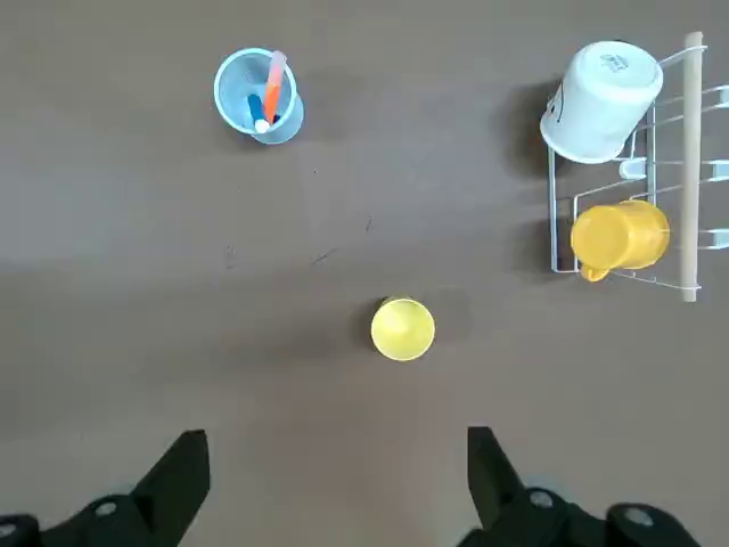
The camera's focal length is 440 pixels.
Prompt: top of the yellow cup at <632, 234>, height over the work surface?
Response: 163 mm

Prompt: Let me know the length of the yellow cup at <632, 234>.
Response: 98 mm

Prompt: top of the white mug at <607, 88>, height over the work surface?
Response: 159 mm

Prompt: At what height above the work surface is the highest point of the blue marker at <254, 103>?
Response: 117 mm

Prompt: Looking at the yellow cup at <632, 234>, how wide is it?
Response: 68 mm

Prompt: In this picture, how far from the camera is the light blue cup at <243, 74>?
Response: 507 mm

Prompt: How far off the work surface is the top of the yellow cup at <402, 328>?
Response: 82 mm

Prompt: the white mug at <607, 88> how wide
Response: 87 mm

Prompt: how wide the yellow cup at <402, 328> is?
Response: 77 mm

